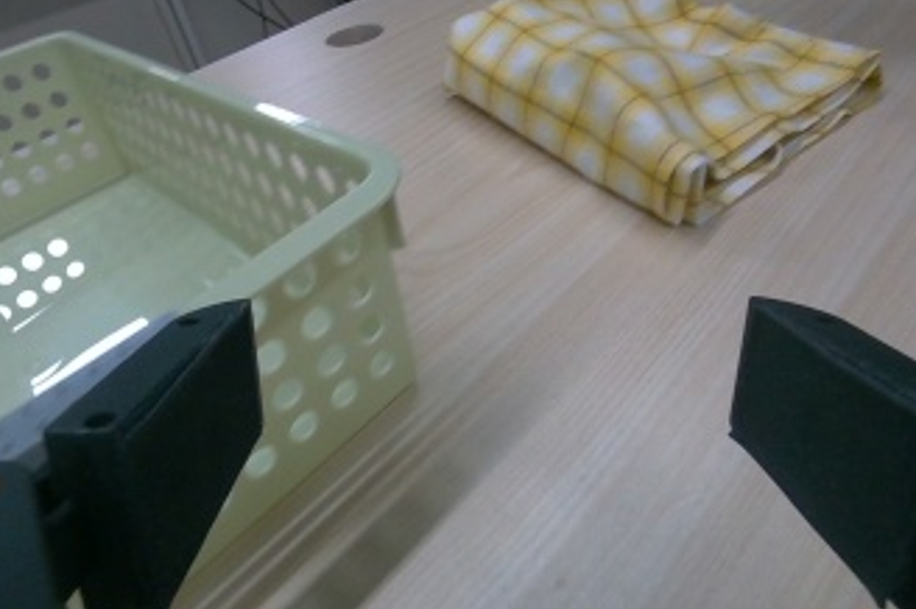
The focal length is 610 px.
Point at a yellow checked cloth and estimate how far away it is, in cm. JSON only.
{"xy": [660, 87], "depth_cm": 26.6}
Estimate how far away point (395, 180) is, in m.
0.149
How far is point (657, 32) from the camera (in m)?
0.353
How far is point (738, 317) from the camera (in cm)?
20.7
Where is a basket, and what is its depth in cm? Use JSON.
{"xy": [138, 199], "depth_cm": 34.0}
